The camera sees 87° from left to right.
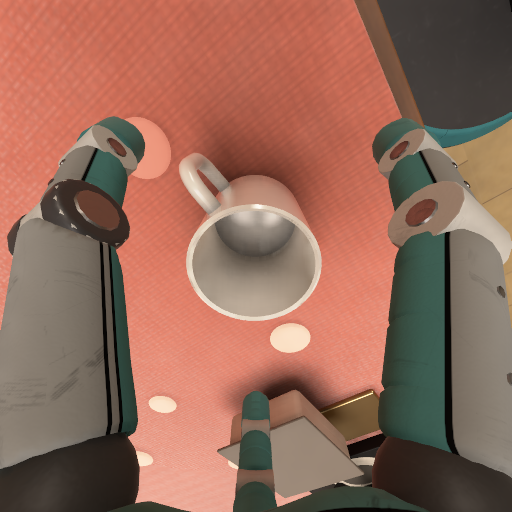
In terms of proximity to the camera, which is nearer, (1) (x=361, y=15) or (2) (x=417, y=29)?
(1) (x=361, y=15)

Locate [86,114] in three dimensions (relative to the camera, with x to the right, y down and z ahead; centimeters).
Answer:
(-13.9, -11.6, 22.1)

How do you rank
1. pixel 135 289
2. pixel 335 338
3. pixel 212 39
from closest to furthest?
pixel 212 39 → pixel 135 289 → pixel 335 338

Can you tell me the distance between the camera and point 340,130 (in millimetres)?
225

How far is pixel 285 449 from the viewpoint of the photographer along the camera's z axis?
33.1 centimetres

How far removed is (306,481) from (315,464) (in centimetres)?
4.7

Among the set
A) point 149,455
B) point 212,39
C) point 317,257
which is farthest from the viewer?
point 149,455

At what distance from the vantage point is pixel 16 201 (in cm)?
25.6

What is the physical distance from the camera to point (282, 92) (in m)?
0.212

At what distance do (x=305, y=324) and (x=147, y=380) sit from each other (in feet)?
0.783

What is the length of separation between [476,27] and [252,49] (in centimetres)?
72.0

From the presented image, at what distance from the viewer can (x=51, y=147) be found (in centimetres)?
23.3

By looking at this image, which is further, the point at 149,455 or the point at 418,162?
the point at 149,455

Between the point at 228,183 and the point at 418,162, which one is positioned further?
the point at 228,183

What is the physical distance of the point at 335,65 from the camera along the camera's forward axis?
0.204 m

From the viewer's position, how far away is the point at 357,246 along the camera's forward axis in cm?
27.7

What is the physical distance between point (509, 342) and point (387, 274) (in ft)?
0.888

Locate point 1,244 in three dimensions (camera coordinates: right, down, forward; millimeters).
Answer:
(-264, -12, 278)

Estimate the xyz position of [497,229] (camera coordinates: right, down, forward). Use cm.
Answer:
(5.0, -0.6, 5.6)

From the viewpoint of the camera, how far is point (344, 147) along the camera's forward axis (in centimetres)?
23.2

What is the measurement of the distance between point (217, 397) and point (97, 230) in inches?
15.85

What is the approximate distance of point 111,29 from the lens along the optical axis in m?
0.194
